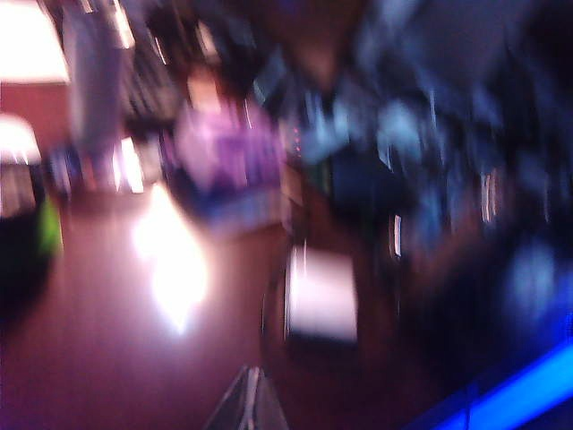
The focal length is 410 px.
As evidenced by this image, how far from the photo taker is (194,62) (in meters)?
0.859

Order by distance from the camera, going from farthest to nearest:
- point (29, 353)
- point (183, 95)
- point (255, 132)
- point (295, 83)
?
point (295, 83)
point (183, 95)
point (255, 132)
point (29, 353)

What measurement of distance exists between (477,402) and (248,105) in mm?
650

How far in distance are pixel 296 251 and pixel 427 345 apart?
7.99 inches

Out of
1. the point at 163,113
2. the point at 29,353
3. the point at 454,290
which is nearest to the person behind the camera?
the point at 29,353

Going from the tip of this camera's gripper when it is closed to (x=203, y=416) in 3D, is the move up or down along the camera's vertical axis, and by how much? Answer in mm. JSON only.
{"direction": "down", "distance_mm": 140}

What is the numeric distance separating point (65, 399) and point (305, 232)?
357mm

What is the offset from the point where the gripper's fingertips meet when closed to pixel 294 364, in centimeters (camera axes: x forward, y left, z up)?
(33.0, -1.2, -12.0)

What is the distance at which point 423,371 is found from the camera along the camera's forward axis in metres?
0.472

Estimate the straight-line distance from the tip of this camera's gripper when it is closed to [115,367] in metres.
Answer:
0.326

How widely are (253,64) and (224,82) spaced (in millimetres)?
113

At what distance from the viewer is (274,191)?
2.069ft

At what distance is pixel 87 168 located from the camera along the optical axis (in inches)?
21.57

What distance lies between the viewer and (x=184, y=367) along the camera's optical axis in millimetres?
388

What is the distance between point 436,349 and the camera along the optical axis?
0.503m

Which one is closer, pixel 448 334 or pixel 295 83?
pixel 448 334

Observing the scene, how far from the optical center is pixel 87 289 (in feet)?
1.369

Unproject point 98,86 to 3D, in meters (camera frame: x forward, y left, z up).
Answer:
(0.513, 0.241, 0.159)

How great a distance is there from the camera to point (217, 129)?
0.560 meters

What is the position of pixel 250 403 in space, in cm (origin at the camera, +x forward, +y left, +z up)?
(8.8, 0.9, -4.1)

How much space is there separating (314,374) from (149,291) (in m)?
0.196

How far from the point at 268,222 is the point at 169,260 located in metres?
0.158

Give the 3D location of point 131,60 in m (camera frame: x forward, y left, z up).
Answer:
(0.757, 0.297, 0.283)

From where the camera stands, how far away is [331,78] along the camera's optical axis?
66.4 cm

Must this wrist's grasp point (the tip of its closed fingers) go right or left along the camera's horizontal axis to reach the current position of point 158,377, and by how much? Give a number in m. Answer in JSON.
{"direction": "left", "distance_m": 0.112}

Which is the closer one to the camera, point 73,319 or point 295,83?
point 73,319

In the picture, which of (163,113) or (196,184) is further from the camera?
(163,113)
